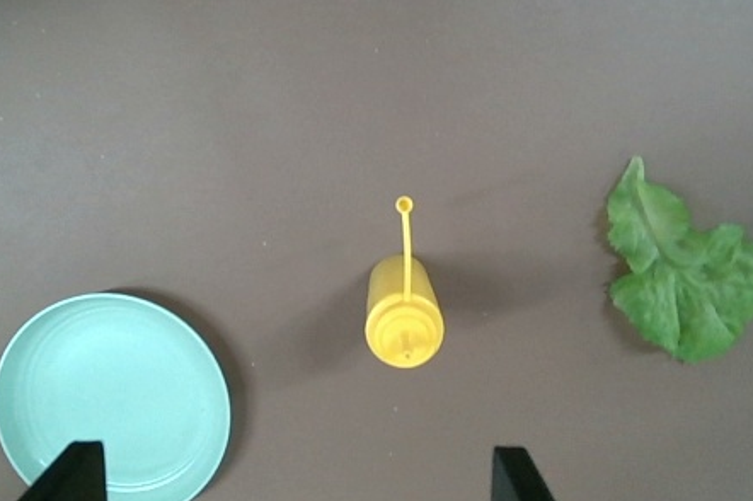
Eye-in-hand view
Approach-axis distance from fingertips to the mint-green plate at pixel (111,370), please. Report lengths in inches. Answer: 15.1 in.
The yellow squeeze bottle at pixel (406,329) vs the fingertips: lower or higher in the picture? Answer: Higher.
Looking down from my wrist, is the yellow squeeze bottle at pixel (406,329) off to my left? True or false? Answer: False.
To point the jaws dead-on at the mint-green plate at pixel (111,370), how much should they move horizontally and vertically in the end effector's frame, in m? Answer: Left 0.186 m; down 0.112 m.
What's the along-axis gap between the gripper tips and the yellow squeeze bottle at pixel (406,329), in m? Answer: 0.224 m.
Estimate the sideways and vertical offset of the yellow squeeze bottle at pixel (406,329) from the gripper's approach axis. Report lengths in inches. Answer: Right 1.9 in; down 1.2 in.
